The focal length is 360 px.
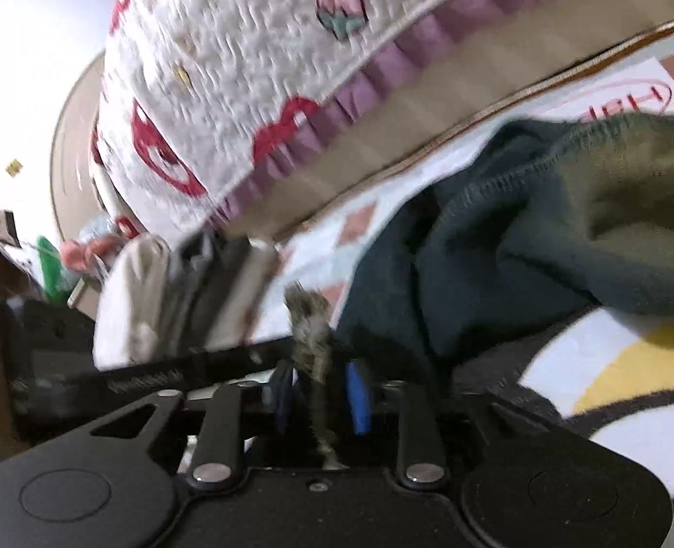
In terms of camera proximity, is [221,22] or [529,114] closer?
[529,114]

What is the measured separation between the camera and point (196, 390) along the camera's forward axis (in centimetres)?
15.4

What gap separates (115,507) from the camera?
0.039 m

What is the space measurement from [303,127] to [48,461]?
508mm

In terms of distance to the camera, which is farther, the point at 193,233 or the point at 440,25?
the point at 193,233

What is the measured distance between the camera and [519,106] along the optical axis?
318 millimetres

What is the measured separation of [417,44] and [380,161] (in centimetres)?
20.0

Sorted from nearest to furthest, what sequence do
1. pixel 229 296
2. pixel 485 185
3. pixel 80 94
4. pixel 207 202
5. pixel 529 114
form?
pixel 485 185 < pixel 529 114 < pixel 229 296 < pixel 207 202 < pixel 80 94

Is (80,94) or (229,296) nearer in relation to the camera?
(229,296)

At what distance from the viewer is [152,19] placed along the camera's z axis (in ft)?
1.331

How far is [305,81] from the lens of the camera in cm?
42.7

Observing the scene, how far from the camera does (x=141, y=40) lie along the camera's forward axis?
1.473 feet

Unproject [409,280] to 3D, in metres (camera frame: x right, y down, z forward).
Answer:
(0.046, 0.004, 0.227)

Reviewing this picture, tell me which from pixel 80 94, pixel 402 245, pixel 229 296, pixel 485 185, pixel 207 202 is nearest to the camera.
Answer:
pixel 485 185

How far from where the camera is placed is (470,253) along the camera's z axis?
0.204 metres

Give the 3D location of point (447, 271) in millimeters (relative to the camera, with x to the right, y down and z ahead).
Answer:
(66, -2, 209)

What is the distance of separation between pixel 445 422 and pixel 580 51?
15.46 inches

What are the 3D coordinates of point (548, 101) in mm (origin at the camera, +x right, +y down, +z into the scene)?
(208, -169, 280)

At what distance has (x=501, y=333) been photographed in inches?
7.53

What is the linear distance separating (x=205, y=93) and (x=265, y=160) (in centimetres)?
15.4

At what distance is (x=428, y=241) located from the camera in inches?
9.00

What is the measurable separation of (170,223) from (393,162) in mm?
663

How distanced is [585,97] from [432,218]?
196 millimetres
